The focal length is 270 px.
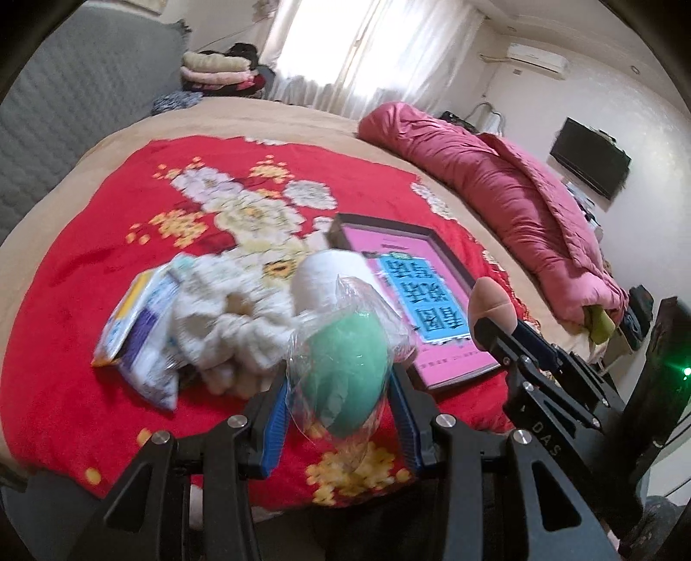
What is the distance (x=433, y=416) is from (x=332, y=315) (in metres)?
0.056

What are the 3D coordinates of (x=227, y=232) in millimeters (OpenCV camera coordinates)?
(-162, -97, 341)

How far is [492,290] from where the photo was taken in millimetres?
164

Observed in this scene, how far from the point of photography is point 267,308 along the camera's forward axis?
0.627 ft

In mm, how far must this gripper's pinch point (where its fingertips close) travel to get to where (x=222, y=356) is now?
101

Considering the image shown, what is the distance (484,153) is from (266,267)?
3.236 feet

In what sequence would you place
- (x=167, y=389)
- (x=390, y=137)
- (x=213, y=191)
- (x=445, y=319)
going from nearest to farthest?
1. (x=167, y=389)
2. (x=445, y=319)
3. (x=213, y=191)
4. (x=390, y=137)

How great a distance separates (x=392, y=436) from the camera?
0.739 feet

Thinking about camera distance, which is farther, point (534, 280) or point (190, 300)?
point (534, 280)

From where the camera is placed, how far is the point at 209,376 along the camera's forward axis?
187 mm

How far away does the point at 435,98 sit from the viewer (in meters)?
2.407

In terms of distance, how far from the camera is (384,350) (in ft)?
0.356

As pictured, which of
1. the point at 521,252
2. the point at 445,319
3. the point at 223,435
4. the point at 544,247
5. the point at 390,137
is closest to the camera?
the point at 223,435

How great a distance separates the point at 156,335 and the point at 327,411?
15.9cm

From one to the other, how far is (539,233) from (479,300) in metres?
0.701

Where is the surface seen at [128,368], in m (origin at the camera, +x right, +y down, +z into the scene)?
(-0.172, 0.054, 0.156)

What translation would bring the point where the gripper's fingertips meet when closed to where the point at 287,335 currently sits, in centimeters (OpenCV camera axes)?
(-3.8, -1.1, 5.1)

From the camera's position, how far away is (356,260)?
273mm

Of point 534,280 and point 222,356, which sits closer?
point 222,356

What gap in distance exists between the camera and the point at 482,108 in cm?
238.5

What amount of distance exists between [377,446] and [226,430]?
0.187m

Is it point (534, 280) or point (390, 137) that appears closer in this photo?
point (534, 280)

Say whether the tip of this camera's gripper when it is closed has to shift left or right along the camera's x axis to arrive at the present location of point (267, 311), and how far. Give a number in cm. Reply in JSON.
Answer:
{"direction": "left", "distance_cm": 5.5}

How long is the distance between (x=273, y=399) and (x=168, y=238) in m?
0.318

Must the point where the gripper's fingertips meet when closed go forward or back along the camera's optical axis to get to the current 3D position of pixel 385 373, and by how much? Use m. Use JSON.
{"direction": "back", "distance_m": 0.023}

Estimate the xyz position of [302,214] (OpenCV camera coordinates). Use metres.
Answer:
(-0.070, -0.151, 0.438)

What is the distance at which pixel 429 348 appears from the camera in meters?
0.314
